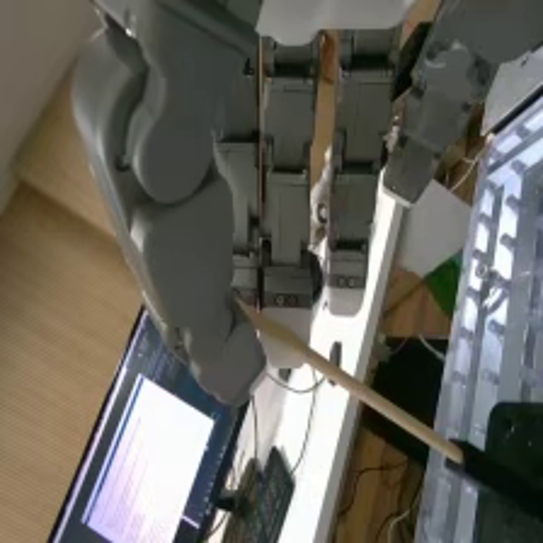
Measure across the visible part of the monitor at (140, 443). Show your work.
Actual size ≈ 32.4 cm
Edge pixels: (95, 425), (223, 476)
Size in the image = sqrt((223 - 95)^2 + (476 - 425)^2) = 138 px
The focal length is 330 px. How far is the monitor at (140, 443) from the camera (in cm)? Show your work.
Distance from the camera = focal length * actual size / size in the image = 330 * 32.4 / 138 = 77.5 cm
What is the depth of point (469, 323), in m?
0.239
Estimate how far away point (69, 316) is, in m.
2.360
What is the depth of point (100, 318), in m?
2.414
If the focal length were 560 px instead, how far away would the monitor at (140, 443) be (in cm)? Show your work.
Distance from the camera = focal length * actual size / size in the image = 560 * 32.4 / 138 = 131.5 cm
